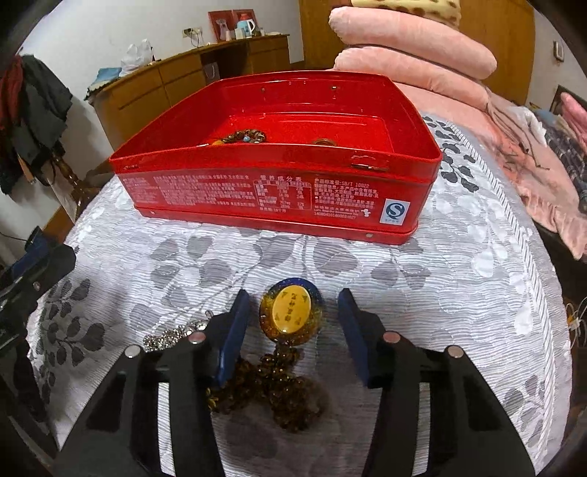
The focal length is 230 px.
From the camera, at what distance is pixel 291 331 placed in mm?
108

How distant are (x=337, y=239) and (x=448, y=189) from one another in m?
0.128

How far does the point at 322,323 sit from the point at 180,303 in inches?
3.51

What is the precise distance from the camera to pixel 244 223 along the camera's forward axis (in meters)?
0.158

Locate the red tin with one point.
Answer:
(279, 191)

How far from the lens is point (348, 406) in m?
0.086

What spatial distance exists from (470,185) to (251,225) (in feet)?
0.720

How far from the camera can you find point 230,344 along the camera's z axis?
7.8 cm

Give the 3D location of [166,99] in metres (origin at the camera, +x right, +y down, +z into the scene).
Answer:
(-0.885, -0.972, 1.147)

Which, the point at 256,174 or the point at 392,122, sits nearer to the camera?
the point at 256,174

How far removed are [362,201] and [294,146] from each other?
0.048m

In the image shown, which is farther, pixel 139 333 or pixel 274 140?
pixel 274 140

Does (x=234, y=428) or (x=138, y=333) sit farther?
(x=138, y=333)

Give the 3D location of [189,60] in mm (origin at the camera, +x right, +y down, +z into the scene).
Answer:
(-771, -1321, 1116)

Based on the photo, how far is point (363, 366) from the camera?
67 millimetres

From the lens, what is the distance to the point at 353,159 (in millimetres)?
102

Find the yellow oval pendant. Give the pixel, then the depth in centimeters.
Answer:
(292, 311), 11.4 centimeters

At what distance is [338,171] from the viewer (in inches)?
4.25

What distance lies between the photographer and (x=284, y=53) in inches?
76.44
